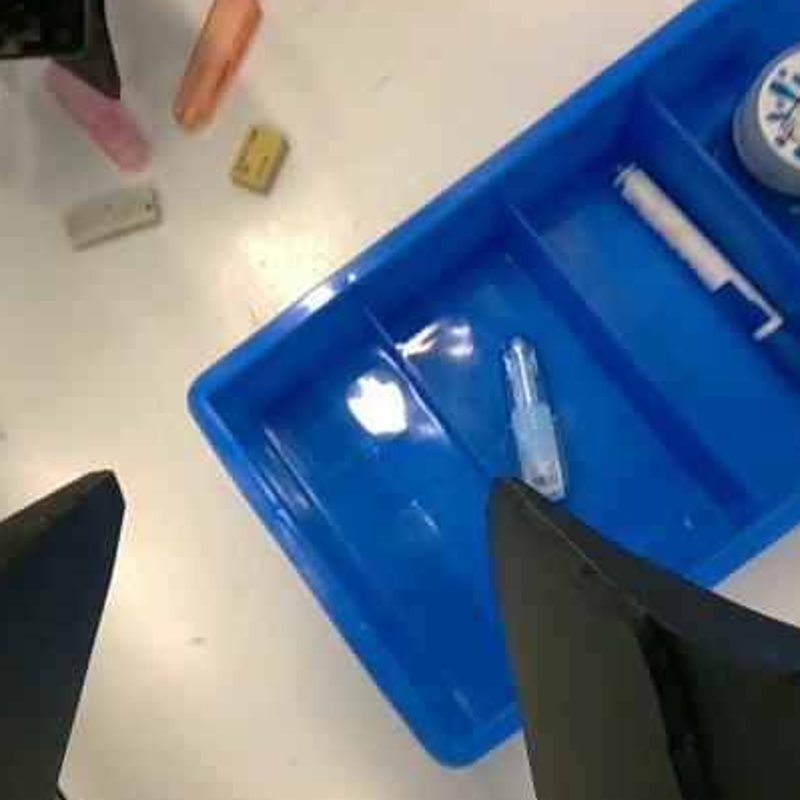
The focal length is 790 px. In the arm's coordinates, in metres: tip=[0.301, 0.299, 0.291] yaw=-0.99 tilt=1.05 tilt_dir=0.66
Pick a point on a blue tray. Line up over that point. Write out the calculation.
Blue tray: pixel (363, 488)
Going straight down, the gripper lands at: (396, 514)
Error right in the image ≈ -0.016 m
Error up in the image ≈ 0.013 m
Image right, in the arm's axes = (cos(yaw), sin(yaw)) = (cos(-0.99), sin(-0.99)) = (0.549, -0.836)
Image up, in the arm's axes = (-sin(yaw), cos(yaw)) = (0.836, 0.549)
Move = error right × image right + error up × image up = -0.016 × (0.549, -0.836) + 0.013 × (0.836, 0.549) = (0.002, 0.021) m
Goal = tip + move = (0.301, 0.299) + (0.002, 0.021) = (0.303, 0.320) m
Distance to move = √(0.002² + 0.021²) = 0.021 m
Lined up before moving (within 0.02 m)? 0.021 ≥ 0.02, so no
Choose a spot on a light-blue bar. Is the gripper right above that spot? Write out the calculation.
Light-blue bar: pixel (534, 422)
Going straight down, the gripper lands at: (396, 514)
Error right in the image ≈ 0.070 m
Error up in the image ≈ 0.045 m
Image right, in the arm's axes = (cos(yaw), sin(yaw)) = (cos(-0.99), sin(-0.99)) = (0.549, -0.836)
Image up, in the arm's axes = (-sin(yaw), cos(yaw)) = (0.836, 0.549)
Move = error right × image right + error up × image up = 0.070 × (0.549, -0.836) + 0.045 × (0.836, 0.549) = (0.076, -0.034) m
Goal = tip + move = (0.301, 0.299) + (0.076, -0.034) = (0.377, 0.265) m
Distance to move = √(0.076² + (-0.034)²) = 0.083 m
Lined up (within 0.02 m)? 0.083 ≥ 0.02, so no
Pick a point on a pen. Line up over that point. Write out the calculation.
Pen: pixel (704, 257)
Going straight down, the gripper lands at: (396, 514)
Error right in the image ≈ 0.156 m
Error up in the image ≈ 0.124 m
Image right, in the arm's axes = (cos(yaw), sin(yaw)) = (cos(-0.99), sin(-0.99)) = (0.549, -0.836)
Image up, in the arm's axes = (-sin(yaw), cos(yaw)) = (0.836, 0.549)
Move = error right × image right + error up × image up = 0.156 × (0.549, -0.836) + 0.124 × (0.836, 0.549) = (0.189, -0.062) m
Goal = tip + move = (0.301, 0.299) + (0.189, -0.062) = (0.490, 0.237) m
Distance to move = √(0.189² + (-0.062)²) = 0.199 m
Lined up before moving (within 0.02 m)? 0.199 ≥ 0.02, so no
